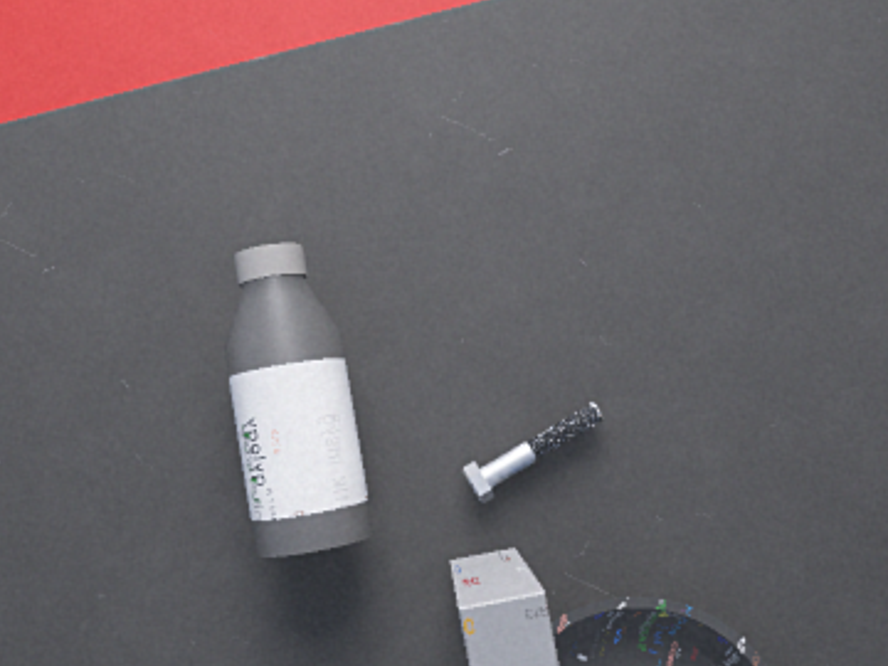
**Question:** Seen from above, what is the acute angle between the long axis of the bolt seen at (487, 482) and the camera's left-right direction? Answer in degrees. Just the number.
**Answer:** 31

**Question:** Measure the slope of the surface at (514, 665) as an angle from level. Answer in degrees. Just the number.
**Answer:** 0

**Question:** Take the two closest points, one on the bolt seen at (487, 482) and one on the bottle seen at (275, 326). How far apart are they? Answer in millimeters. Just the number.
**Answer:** 44

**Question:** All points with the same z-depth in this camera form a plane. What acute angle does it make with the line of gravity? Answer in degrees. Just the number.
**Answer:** 85

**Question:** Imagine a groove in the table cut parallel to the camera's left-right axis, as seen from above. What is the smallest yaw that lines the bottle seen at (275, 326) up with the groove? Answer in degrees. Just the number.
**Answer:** 80

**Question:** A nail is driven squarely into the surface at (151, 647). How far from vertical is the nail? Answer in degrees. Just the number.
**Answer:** 0

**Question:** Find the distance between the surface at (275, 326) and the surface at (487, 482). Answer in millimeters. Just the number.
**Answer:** 115

